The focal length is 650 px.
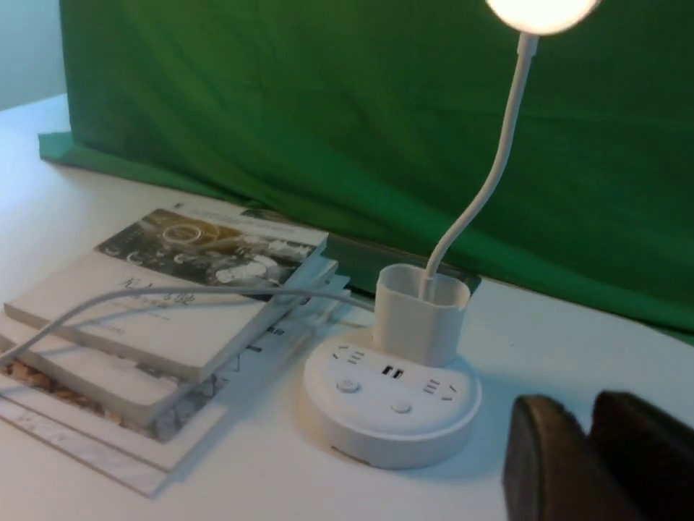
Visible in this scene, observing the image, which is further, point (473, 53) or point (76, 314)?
point (473, 53)

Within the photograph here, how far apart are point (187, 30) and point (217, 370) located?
40.6 centimetres

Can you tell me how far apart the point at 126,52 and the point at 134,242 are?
292mm

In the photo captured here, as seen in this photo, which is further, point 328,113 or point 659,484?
point 328,113

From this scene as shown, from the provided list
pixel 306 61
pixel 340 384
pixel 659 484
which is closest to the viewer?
pixel 659 484

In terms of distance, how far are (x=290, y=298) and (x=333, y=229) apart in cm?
17.3

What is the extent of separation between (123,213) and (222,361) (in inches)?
12.70

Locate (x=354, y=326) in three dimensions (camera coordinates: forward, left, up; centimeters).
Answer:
(57.6, -0.7, -5.8)

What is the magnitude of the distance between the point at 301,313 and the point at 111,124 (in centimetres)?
40.5

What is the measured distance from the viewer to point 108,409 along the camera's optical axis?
462 millimetres

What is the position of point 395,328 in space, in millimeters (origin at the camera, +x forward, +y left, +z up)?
(492, -37, -51)

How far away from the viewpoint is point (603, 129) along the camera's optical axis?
57.2 centimetres

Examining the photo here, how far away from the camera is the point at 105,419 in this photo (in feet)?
1.491

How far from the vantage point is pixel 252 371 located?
51.1cm

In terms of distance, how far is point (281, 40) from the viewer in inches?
26.54

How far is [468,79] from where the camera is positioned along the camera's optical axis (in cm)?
60.7

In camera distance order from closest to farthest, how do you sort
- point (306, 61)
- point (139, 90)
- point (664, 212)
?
point (664, 212), point (306, 61), point (139, 90)

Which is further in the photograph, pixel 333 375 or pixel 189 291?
pixel 189 291

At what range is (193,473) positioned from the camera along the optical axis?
1.385 ft

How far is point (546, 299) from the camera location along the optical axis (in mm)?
649

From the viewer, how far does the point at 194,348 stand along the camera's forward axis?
0.476 m

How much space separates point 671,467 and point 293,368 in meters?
0.448

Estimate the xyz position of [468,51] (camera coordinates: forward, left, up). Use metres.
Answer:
(0.596, -0.109, 0.187)
